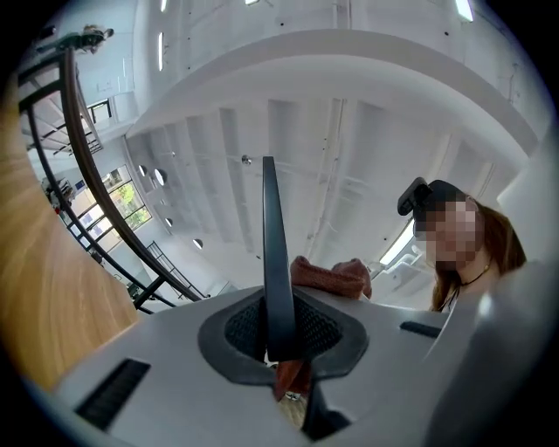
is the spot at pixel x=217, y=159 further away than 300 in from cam No
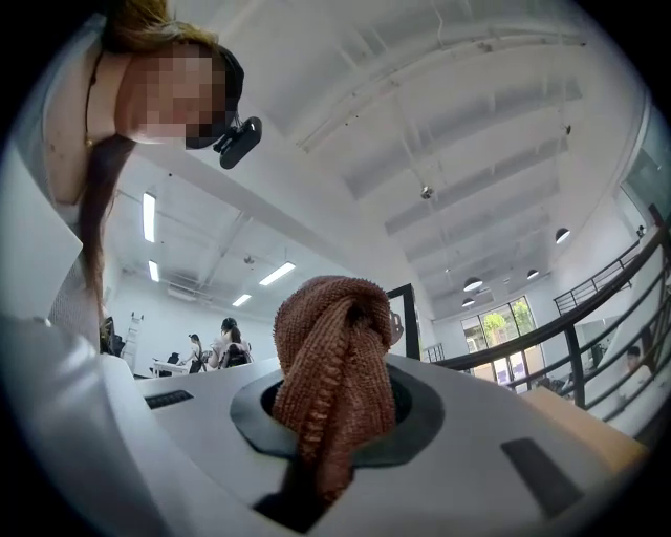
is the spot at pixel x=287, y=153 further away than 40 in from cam Yes
